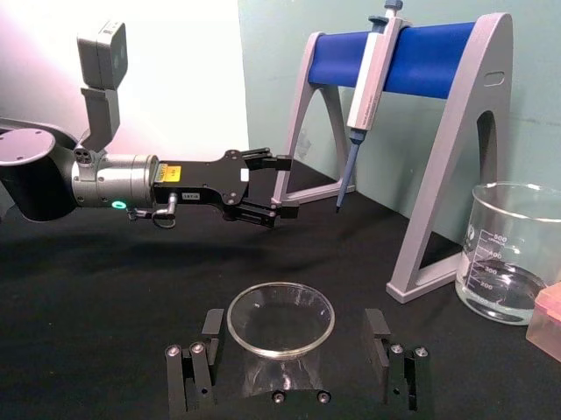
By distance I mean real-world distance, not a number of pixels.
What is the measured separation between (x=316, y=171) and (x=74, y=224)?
482 mm

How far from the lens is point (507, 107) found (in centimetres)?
32.7

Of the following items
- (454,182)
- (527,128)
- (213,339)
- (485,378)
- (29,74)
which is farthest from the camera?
(29,74)

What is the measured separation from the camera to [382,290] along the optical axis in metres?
0.385

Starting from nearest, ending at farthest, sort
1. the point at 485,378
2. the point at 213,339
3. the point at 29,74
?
the point at 213,339 → the point at 485,378 → the point at 29,74

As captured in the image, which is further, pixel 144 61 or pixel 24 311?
pixel 144 61

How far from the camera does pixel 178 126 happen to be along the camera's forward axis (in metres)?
1.032

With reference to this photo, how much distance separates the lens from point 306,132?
79.2 centimetres

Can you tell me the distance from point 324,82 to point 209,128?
64.1cm

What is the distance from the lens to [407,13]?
0.469 metres

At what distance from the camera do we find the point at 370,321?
154 mm

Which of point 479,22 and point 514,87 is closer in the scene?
point 479,22

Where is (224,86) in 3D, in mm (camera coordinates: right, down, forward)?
(-160, -372, 1029)

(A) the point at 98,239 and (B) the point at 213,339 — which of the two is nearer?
(B) the point at 213,339

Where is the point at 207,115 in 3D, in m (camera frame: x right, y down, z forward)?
(-0.216, -0.288, 1.049)

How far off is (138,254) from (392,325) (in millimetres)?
335

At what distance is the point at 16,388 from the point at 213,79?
2.955 ft

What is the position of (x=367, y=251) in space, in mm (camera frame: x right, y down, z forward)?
(119, 55, 461)

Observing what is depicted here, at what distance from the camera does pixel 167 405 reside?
263 mm

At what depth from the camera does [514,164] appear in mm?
383

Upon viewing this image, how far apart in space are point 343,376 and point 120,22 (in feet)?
1.095

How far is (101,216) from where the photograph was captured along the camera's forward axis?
0.585m

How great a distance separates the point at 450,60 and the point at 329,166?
42.4 centimetres
